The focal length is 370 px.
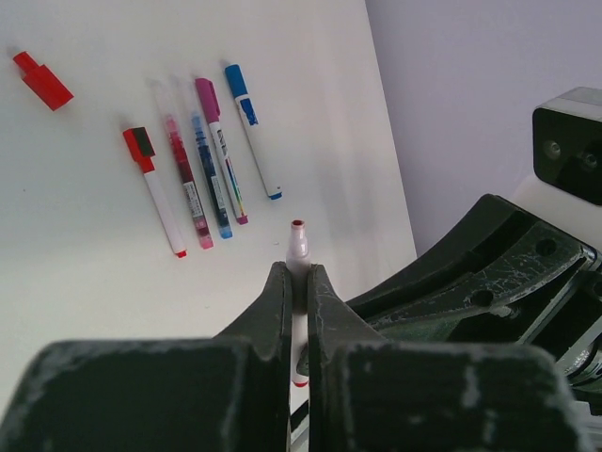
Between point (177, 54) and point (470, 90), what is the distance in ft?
1.969

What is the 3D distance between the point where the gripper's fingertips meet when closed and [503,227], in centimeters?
9.8

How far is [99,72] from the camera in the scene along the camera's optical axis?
26.3 cm

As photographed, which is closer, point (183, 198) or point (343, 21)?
point (183, 198)

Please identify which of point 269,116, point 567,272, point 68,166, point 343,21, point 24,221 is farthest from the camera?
point 343,21

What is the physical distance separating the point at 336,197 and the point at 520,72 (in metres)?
0.450

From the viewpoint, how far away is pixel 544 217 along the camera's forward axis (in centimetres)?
17.6

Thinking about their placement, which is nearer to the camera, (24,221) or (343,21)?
(24,221)

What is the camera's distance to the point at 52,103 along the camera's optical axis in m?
0.231

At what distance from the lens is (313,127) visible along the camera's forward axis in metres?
0.499

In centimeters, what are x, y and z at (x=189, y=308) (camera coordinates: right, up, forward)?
(-9.3, -6.6, 29.7)

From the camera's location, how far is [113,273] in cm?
25.1

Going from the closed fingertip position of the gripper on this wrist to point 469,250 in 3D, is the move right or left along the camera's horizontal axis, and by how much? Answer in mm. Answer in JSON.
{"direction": "right", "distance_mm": 79}

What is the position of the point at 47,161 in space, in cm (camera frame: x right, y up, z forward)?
(-16.1, 4.1, 22.7)

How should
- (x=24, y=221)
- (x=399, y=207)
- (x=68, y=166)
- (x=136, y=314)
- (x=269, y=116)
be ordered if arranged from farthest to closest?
(x=399, y=207)
(x=269, y=116)
(x=136, y=314)
(x=68, y=166)
(x=24, y=221)

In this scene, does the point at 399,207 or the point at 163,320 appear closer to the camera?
the point at 163,320

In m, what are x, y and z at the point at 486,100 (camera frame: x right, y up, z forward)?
(0.354, 0.244, 0.702)

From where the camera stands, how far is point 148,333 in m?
0.265

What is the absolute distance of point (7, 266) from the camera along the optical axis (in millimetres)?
203

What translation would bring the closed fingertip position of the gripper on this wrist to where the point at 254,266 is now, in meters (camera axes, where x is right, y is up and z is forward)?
(-0.047, -0.021, 0.217)

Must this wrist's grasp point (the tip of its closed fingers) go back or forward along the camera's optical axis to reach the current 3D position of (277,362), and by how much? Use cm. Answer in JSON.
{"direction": "back", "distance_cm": 7.3}

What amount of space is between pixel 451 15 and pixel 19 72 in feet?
2.452

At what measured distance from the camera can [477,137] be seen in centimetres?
72.2

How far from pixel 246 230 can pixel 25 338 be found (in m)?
0.199

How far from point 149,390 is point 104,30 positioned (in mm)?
318

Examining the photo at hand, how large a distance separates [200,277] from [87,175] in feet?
0.383

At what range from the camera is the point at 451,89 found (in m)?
0.732
